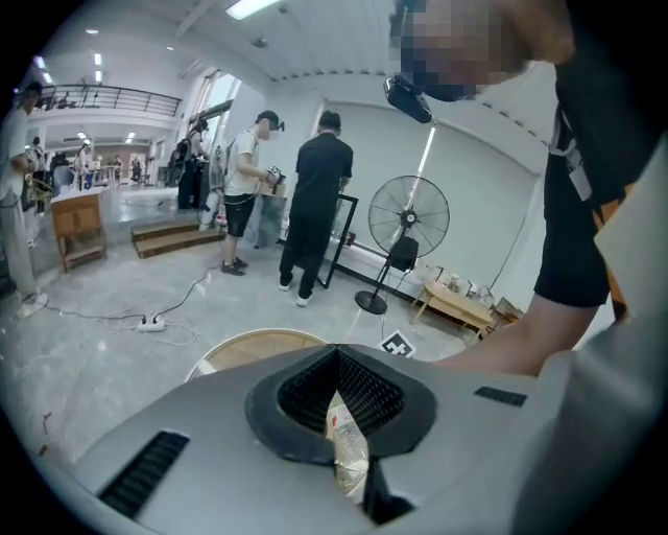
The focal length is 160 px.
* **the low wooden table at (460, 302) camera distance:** 149.6 centimeters
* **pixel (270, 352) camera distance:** 57.2 centimeters
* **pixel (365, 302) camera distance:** 176.0 centimeters
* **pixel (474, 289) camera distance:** 173.9 centimeters
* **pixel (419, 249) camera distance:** 142.5 centimeters
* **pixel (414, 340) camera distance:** 142.3 centimeters
